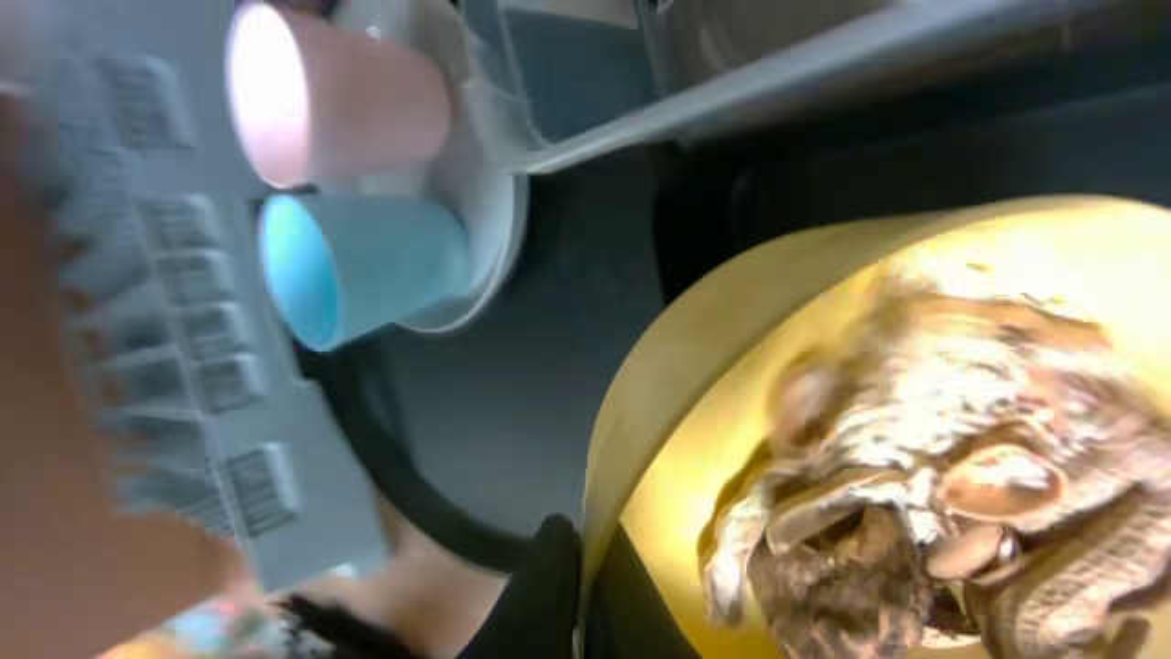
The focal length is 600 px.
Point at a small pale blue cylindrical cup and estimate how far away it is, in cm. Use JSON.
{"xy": [363, 255], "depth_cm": 27.2}
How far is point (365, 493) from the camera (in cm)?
49.3
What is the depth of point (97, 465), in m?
0.84
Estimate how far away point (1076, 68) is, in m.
0.14
